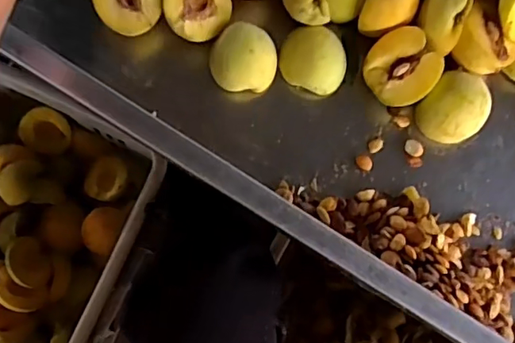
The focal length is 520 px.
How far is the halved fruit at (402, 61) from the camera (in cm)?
44.9
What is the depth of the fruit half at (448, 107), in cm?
45.4
